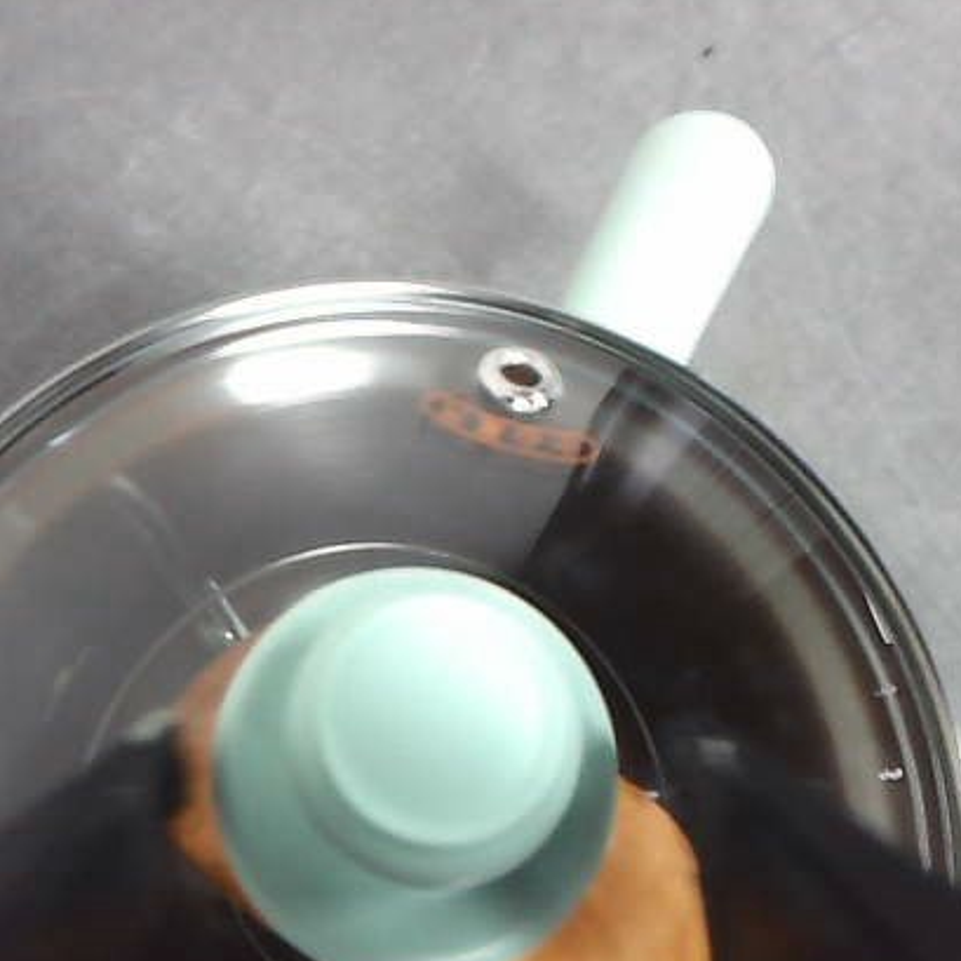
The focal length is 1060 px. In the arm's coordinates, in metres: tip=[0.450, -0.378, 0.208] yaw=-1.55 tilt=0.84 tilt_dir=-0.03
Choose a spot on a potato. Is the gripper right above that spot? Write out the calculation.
Potato: pixel (602, 957)
Spot straight below the gripper: (437, 753)
Gap right in the image ≈ 0.021 m
Gap up in the image ≈ -0.020 m
Image right, in the arm's axes = (cos(yaw), sin(yaw)) = (cos(-1.55), sin(-1.55)) = (0.021, -1.000)
Image up, in the arm's axes = (-sin(yaw), cos(yaw)) = (1.000, 0.021)
Move = gap right * image right + gap up * image up = 0.021 * (0.021, -1.000) + (-0.020) * (1.000, 0.021) = (-0.020, -0.021) m
Target = tip + move = (0.450, -0.378) + (-0.020, -0.021) = (0.430, -0.399) m
Distance to move = sqrt((-0.020)^2 + (-0.021)^2) = 0.029 m
Lined up (within 0.02 m)? 0.029 >= 0.02, so no
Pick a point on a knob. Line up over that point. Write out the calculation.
Knob: pixel (412, 764)
Spot straight below the gripper: (437, 753)
Gap right in the image ≈ -0.004 m
Gap up in the image ≈ -0.006 m
Image right, in the arm's axes = (cos(yaw), sin(yaw)) = (cos(-1.55), sin(-1.55)) = (0.021, -1.000)
Image up, in the arm's axes = (-sin(yaw), cos(yaw)) = (1.000, 0.021)
Move = gap right * image right + gap up * image up = -0.004 * (0.021, -1.000) + (-0.006) * (1.000, 0.021) = (-0.006, 0.004) m
Target = tip + move = (0.450, -0.378) + (-0.006, 0.004) = (0.444, -0.374) m
Distance to move = sqrt((-0.006)^2 + 0.004^2) = 0.007 m
Lined up already (within 0.02 m)? 0.007 < 0.02, so yes
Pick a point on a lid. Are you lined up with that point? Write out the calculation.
Lid: pixel (363, 637)
Spot straight below the gripper: (437, 753)
Gap right in the image ≈ -0.009 m
Gap up in the image ≈ 0.007 m
Image right, in the arm's axes = (cos(yaw), sin(yaw)) = (cos(-1.55), sin(-1.55)) = (0.021, -1.000)
Image up, in the arm's axes = (-sin(yaw), cos(yaw)) = (1.000, 0.021)
Move = gap right * image right + gap up * image up = -0.009 * (0.021, -1.000) + 0.007 * (1.000, 0.021) = (0.007, 0.009) m
Target = tip + move = (0.450, -0.378) + (0.007, 0.009) = (0.457, -0.369) m
Distance to move = sqrt(0.007^2 + 0.009^2) = 0.011 m
Lined up (within 0.02 m)? 0.011 < 0.02, so yes
